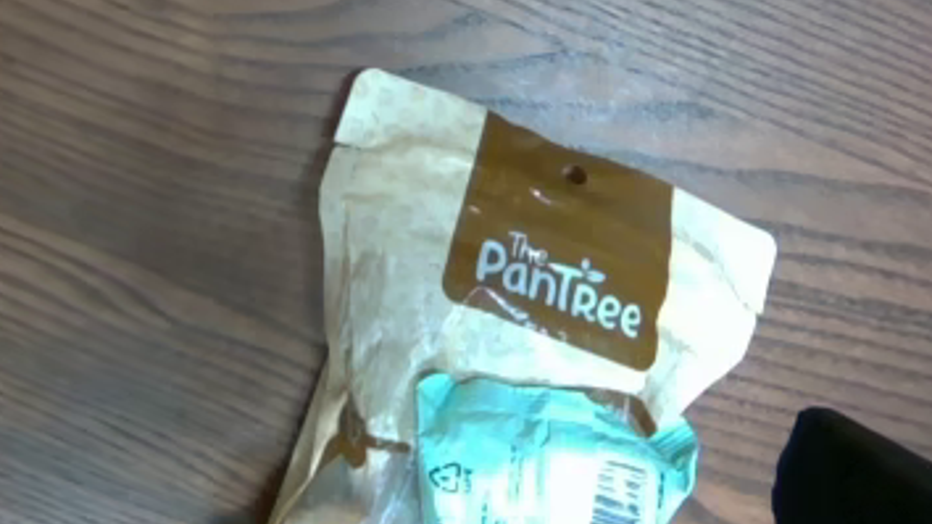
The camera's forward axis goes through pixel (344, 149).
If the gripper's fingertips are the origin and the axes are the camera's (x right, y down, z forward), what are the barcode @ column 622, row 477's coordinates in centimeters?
7.9, 5.8, 14.2
